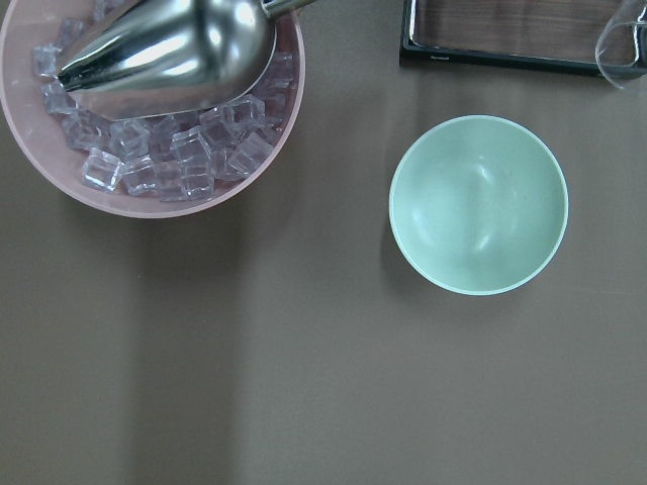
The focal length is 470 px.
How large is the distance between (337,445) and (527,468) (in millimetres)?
168

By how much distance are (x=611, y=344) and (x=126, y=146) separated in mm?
433

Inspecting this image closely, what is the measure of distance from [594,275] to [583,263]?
0.048 ft

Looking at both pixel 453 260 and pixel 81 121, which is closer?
pixel 81 121

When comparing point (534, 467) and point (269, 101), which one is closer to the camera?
point (269, 101)

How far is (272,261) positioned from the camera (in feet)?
1.32

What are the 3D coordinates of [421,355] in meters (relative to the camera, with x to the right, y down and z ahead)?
(0.083, 0.099, 0.405)

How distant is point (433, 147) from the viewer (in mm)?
369

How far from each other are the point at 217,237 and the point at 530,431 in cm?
31.9

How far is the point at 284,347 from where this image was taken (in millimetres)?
401

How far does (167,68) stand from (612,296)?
0.40 metres

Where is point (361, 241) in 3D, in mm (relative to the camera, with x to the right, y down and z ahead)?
(32, 1, 404)

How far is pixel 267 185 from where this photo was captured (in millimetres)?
402

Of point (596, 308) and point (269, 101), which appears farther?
point (596, 308)

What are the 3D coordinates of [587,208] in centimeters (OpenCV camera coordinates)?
(23.1, -2.8, 41.0)

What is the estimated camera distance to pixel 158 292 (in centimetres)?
39.8

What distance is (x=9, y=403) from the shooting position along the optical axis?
39.3 centimetres

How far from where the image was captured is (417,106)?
1.335ft

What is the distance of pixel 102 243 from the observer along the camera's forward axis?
15.61 inches

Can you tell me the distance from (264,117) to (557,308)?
11.70 inches

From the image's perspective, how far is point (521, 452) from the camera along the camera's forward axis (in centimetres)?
40.7
